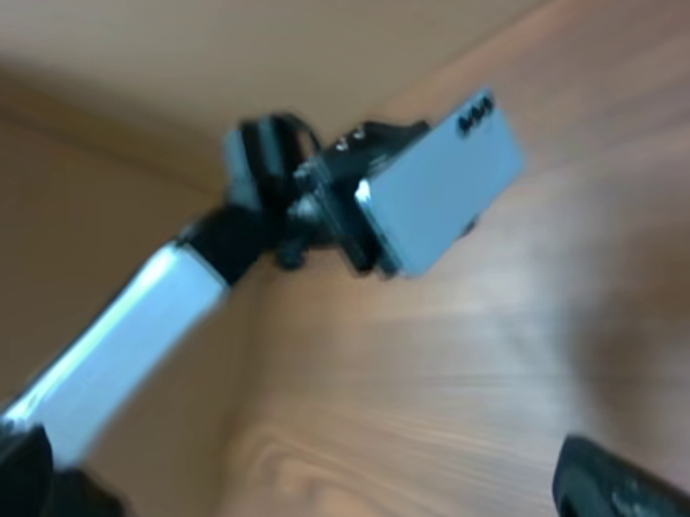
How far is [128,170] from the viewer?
1.152 metres

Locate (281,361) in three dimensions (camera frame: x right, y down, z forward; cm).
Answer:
(-12.2, 19.7, 99.8)

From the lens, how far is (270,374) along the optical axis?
3.344 ft

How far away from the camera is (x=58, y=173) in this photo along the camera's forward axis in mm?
1074

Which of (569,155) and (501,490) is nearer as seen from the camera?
(501,490)

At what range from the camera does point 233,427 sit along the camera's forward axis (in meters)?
1.083

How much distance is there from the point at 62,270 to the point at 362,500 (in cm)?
76.5

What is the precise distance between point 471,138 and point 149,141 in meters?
0.921

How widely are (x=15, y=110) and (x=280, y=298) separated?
69.6 cm

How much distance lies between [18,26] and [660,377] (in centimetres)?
100.9

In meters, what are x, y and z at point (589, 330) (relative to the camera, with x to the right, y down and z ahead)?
(0.226, 0.067, 0.506)

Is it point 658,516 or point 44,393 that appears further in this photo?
point 44,393

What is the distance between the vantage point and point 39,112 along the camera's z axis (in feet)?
3.507

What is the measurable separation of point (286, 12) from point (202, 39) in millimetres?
159

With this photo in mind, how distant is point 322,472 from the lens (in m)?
0.776

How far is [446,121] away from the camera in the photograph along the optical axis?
37.0 cm

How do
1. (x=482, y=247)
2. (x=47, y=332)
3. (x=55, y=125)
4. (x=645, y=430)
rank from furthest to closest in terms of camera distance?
(x=55, y=125) > (x=47, y=332) > (x=482, y=247) > (x=645, y=430)

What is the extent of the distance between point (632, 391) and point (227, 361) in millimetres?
849

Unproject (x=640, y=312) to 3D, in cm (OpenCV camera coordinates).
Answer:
(25.5, 4.7, 47.3)

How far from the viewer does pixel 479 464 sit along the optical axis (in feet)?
1.821

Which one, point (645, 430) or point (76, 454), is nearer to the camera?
point (76, 454)

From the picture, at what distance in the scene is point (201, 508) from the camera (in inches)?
40.81

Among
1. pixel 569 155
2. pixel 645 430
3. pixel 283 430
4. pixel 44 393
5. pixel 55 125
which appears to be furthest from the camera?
pixel 55 125
